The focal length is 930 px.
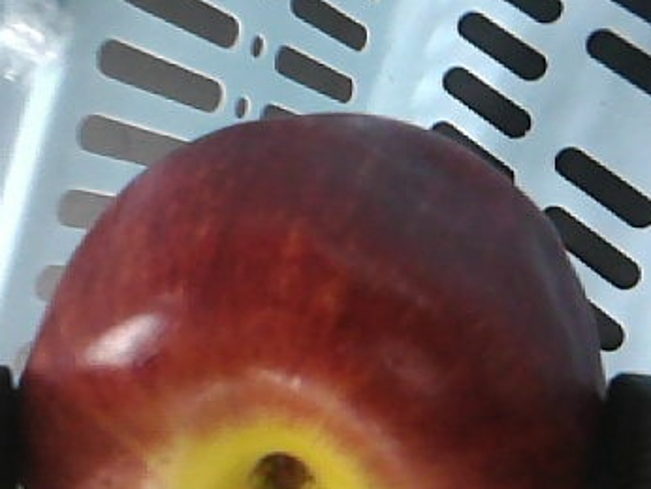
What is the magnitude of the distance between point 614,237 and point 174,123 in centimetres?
13.3

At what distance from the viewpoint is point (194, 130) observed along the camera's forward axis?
22.0cm

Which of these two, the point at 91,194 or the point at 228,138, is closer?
the point at 228,138

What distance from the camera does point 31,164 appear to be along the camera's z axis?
190mm

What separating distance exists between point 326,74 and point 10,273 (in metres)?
0.12

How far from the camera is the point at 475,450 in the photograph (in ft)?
0.33

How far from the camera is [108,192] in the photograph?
196mm

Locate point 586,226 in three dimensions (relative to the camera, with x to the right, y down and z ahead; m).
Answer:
(0.077, -0.005, 0.276)

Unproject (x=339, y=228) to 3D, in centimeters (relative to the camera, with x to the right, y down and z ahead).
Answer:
(0.1, -0.2, 9.9)

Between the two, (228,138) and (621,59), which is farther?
(621,59)

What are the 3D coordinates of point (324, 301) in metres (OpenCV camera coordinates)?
(0.000, 0.006, 0.096)

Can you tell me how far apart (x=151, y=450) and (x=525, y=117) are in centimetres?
20.7

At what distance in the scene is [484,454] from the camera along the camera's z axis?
10.0cm

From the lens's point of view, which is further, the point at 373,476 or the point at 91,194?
the point at 91,194

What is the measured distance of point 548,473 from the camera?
0.10 meters

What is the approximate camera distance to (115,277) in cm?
10.4

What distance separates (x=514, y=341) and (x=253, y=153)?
0.121ft

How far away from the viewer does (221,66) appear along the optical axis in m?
0.23

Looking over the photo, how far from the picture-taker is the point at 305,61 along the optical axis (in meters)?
0.26

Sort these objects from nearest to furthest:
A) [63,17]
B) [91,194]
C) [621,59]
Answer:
[63,17], [91,194], [621,59]

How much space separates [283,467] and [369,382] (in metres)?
0.02

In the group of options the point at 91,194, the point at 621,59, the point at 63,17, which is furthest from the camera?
the point at 621,59
